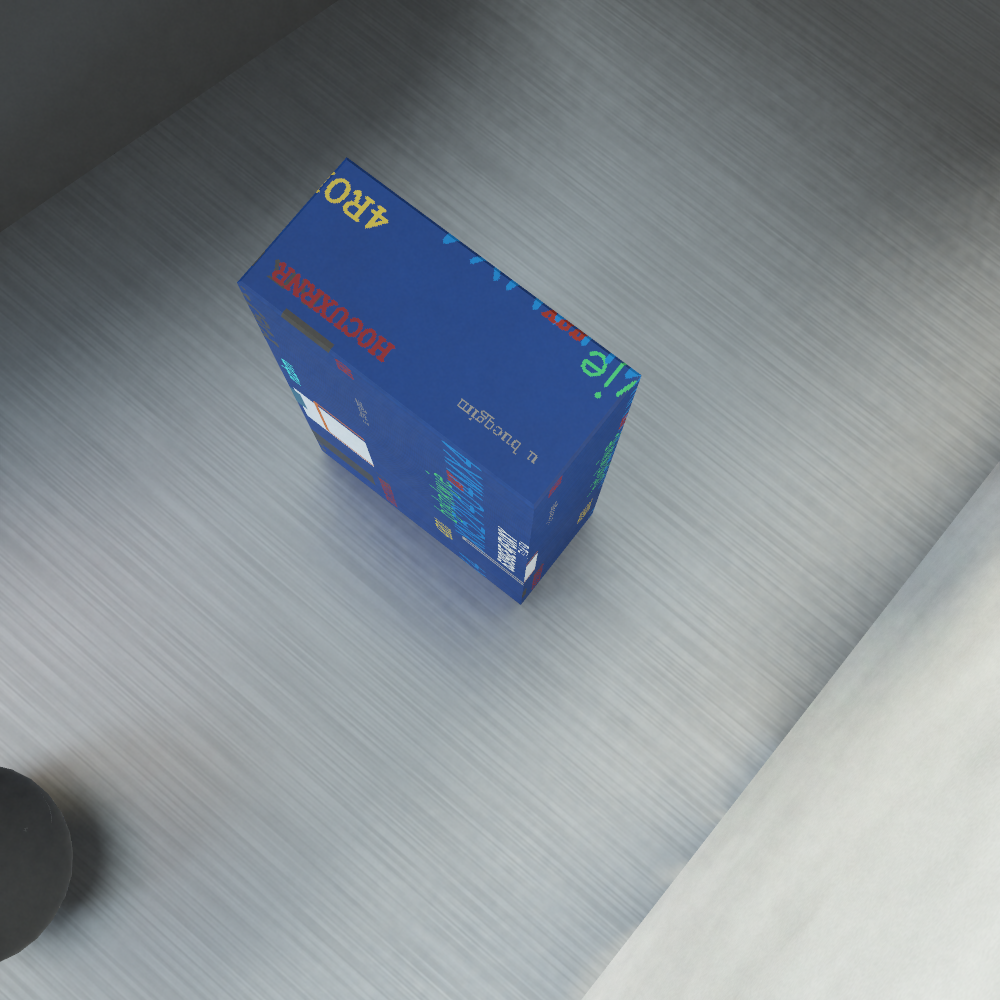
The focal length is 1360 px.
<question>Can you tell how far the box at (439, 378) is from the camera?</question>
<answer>11.8 inches.</answer>
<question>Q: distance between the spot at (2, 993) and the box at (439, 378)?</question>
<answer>Just about 10.2 inches.</answer>
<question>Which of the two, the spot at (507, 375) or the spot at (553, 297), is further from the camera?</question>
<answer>The spot at (553, 297) is farther.</answer>
